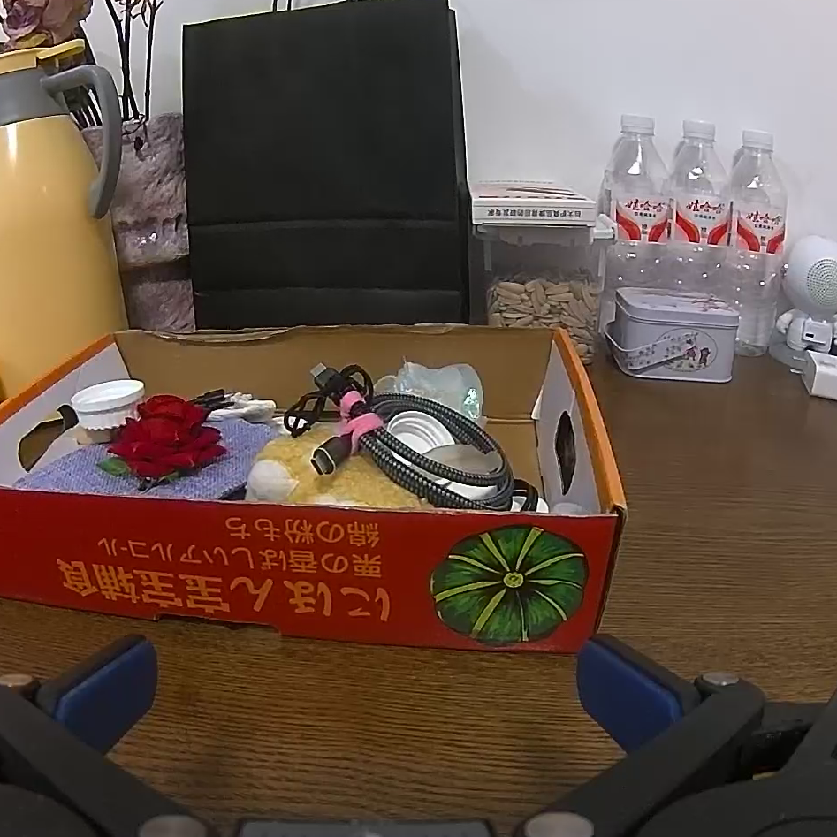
closer to viewer the yellow jug near (34, 248) vs the red rose near (167, 440):
red rose
estimated width of the red rose near (167, 440) (cm):
5
the black paper bag distance from viewpoint (cm):
51
